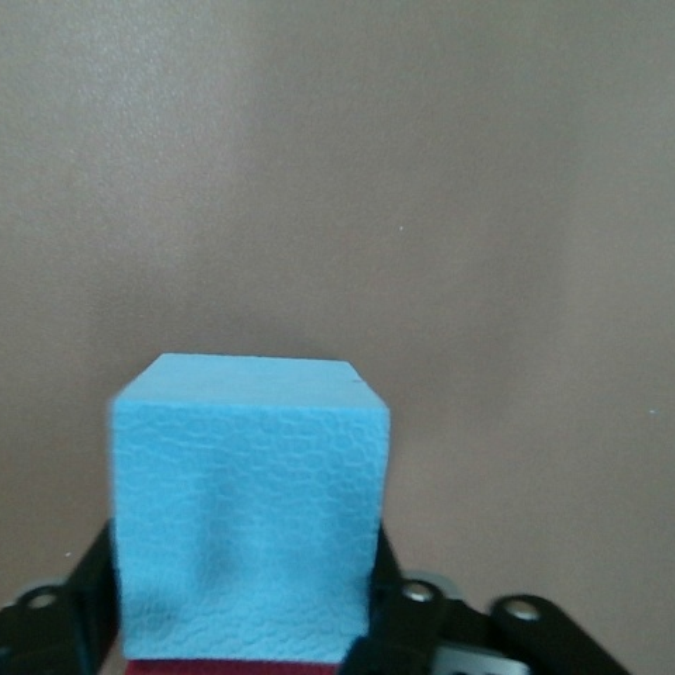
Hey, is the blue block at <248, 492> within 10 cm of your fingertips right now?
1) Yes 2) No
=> 1
